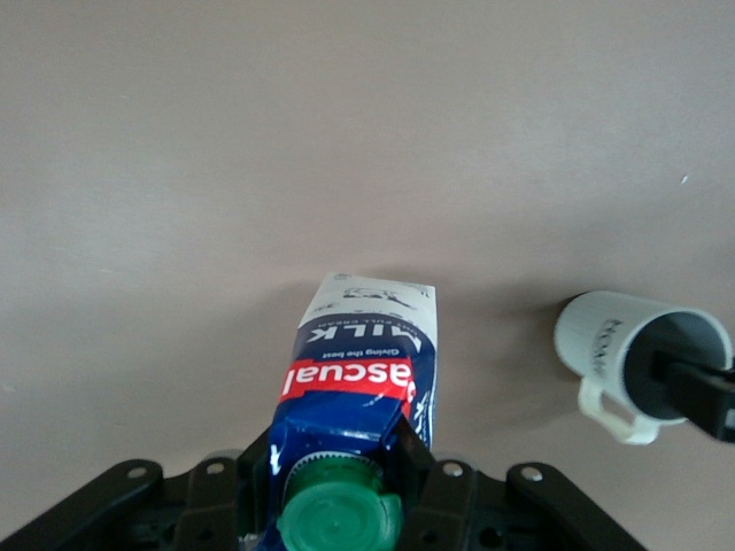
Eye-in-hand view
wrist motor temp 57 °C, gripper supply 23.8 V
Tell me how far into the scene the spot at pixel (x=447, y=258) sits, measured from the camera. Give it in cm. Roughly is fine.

Around 38 centimetres.

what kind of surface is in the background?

It's a plain, smooth greyish-beige surface with a few small specks.

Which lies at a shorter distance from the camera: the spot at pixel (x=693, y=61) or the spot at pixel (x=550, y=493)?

The spot at pixel (x=550, y=493).

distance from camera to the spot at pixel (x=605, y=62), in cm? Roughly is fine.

Around 37 centimetres.

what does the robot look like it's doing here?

probably pouring milk into a mug

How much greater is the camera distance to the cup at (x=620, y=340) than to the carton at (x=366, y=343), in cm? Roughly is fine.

Around 14 centimetres.

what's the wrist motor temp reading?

57 °C

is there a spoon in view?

No, there's no spoon in view.

